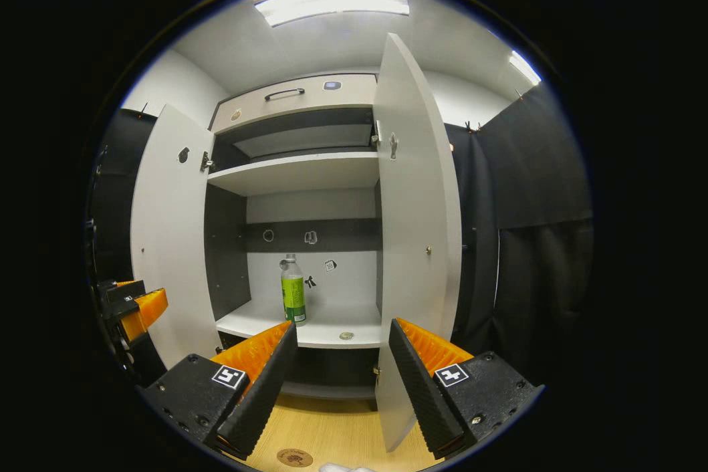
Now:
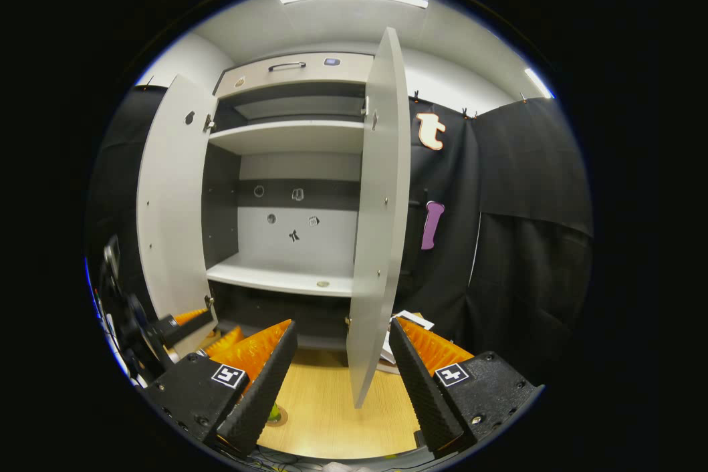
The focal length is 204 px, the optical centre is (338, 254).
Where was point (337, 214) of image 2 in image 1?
[356, 256]
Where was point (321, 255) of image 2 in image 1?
[342, 301]
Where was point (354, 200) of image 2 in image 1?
[373, 237]
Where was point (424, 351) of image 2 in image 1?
on the gripper
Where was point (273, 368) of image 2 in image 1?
on the gripper
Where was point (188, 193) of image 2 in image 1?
[188, 238]
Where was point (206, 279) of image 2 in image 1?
[216, 331]
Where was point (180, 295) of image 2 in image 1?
[190, 347]
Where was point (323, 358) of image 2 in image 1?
[350, 406]
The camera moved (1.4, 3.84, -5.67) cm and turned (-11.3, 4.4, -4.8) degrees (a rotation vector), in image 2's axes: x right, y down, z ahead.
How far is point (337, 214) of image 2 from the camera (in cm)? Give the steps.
In image 1: (356, 256)
Lens distortion: small
Without the rotation = (356, 256) rotated by (11.3, -4.4, 4.8) degrees = (342, 216)
Shift in x = 342 − 337 = 5 px, too small to triangulate
Estimated depth ≈ 70.6 cm
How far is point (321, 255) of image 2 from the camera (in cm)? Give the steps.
In image 1: (342, 301)
Lens distortion: too large to triangulate
Estimated depth ≈ 74.9 cm
